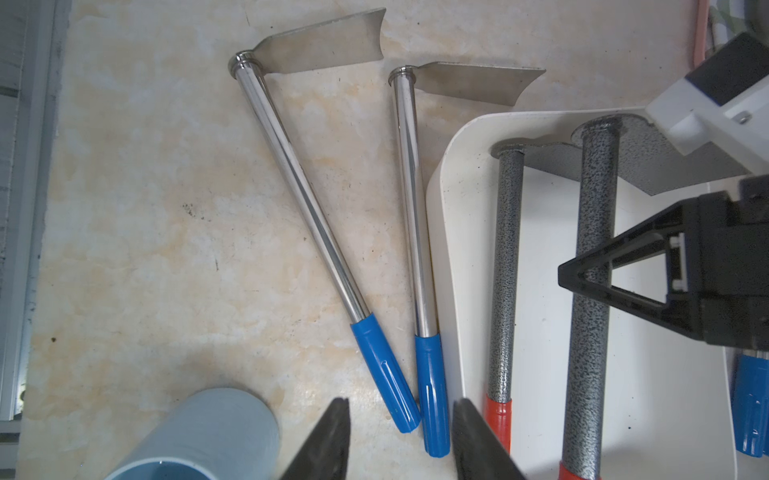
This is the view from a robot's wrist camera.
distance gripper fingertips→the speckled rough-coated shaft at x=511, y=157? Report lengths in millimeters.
The gap is 224 mm.

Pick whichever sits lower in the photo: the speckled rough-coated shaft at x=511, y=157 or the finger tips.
The finger tips are lower in the photo.

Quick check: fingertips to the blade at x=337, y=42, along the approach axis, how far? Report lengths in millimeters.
Something like 229 mm.

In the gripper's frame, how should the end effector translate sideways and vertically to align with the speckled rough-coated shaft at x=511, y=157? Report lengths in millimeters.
Move the gripper 110 mm to the right and 46 mm up.

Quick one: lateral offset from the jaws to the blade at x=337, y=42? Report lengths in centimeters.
Maybe 4.6 cm to the left.

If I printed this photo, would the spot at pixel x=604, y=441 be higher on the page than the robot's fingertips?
No.

